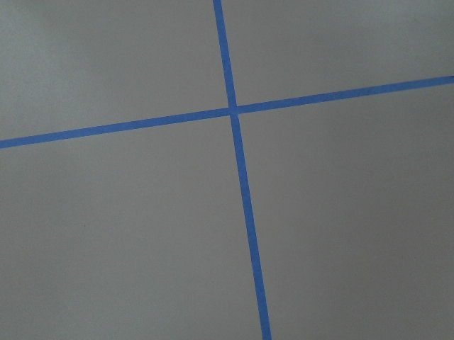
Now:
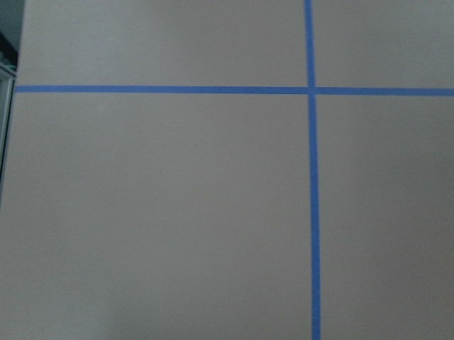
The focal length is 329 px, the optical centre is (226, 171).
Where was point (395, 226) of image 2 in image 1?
[310, 230]
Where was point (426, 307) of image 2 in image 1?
[361, 302]
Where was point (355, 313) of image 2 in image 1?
[294, 330]
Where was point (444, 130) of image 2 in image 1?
[334, 117]
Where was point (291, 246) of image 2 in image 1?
[213, 282]
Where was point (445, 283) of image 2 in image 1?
[373, 273]
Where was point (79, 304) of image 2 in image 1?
out of view
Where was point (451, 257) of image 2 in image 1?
[372, 245]
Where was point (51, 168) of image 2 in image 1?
out of view
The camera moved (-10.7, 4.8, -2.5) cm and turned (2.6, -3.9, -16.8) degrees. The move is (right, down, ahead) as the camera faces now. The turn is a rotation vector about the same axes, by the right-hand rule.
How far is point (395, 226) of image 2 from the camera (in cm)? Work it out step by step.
In image 1: (310, 230)
Lens distortion: small
With the camera's turn undone = (310, 230) rotated by (-2.6, 3.9, 16.8) degrees = (311, 272)
Disparity in x = 311 - 395 = -84 px
Pixels from centre = 311 - 226 = 85 px
Depth = (focal length * move right - pixels from centre * move ahead) / disparity = (329 * (-10.7) - 85 * (-2.5)) / (-84) = (-3520.3 - (-212.5)) / (-84) = -3307.8 / (-84) = 39.4 cm
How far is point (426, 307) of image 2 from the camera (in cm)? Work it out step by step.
In image 1: (361, 302)
Lens distortion: small
With the camera's turn undone = (361, 302) rotated by (-2.6, 3.9, 16.8) degrees = (342, 362)
Disparity in x = 342 - 426 = -84 px
Pixels from centre = 342 - 226 = 116 px
Depth = (focal length * move right - pixels from centre * move ahead) / disparity = (329 * (-10.7) - 116 * (-2.5)) / (-84) = (-3520.3 - (-290)) / (-84) = -3230.3 / (-84) = 38.5 cm
